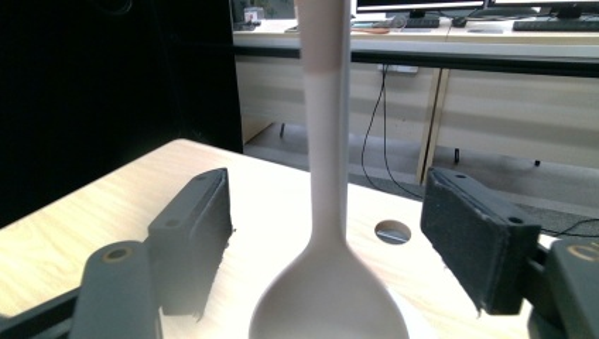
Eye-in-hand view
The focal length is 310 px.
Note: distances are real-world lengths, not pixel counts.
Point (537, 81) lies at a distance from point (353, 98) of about 0.75 m.
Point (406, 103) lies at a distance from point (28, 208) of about 1.66 m.
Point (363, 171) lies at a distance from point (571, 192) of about 1.00 m.
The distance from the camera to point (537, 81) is 1.17 m.
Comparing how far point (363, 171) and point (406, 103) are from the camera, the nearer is point (406, 103).
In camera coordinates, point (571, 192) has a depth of 1.49 m.
